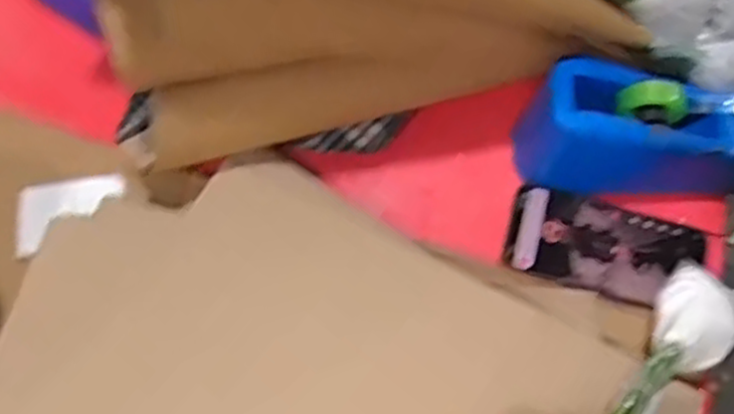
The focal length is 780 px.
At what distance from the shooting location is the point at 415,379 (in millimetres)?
567

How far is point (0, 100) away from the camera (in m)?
0.773

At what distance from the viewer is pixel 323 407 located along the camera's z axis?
1.864ft

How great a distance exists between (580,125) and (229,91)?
0.876ft

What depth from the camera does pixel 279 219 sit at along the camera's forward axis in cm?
60.2

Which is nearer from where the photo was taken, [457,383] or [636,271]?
[457,383]

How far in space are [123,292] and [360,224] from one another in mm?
189

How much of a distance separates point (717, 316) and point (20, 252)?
0.533 m

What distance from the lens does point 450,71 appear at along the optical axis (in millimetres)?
595

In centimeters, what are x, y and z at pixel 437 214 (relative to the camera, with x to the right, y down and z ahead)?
(6.1, 0.6, 67.6)

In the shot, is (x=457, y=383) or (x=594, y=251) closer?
(x=457, y=383)

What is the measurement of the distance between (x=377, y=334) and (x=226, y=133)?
19.6 centimetres

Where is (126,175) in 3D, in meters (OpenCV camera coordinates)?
(-0.197, -0.026, 0.639)

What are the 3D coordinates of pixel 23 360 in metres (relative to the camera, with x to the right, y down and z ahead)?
(-0.251, 0.112, 0.568)

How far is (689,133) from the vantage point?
0.618 meters

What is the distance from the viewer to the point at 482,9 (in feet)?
1.796

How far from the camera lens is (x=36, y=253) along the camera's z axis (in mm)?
613

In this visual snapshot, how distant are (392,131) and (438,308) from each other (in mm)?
176

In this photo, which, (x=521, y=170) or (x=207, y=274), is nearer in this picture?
(x=207, y=274)

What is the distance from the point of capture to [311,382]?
0.575 metres

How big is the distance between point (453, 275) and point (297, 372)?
136 mm
